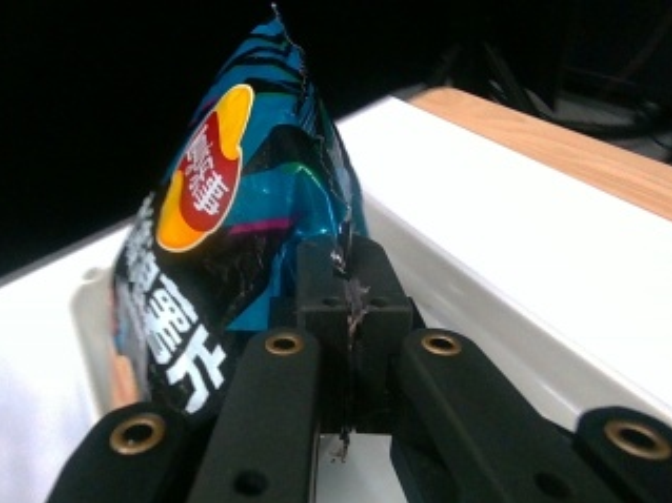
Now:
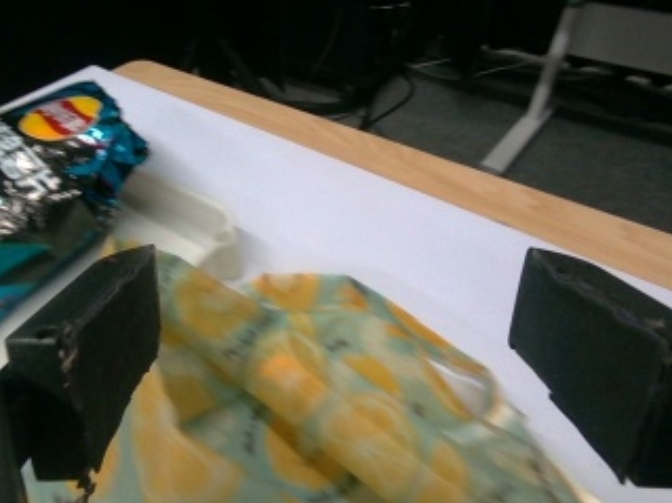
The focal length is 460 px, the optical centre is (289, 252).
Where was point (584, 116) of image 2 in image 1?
out of view
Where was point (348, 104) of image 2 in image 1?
[647, 127]
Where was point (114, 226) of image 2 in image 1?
hidden
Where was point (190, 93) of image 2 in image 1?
[531, 145]
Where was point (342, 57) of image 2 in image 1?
[655, 67]
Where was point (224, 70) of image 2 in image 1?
[484, 81]
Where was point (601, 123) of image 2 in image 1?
out of view
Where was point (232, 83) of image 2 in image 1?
[491, 96]
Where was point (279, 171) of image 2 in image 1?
out of view
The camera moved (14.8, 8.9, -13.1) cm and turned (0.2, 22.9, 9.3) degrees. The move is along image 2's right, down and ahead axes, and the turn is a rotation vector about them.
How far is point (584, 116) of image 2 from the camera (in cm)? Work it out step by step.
Same point in image 1: out of view, so can't triangulate
Estimated depth ≈ 159.6 cm
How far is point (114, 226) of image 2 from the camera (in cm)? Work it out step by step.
Same point in image 1: hidden, so can't triangulate
Estimated depth ≈ 37.7 cm
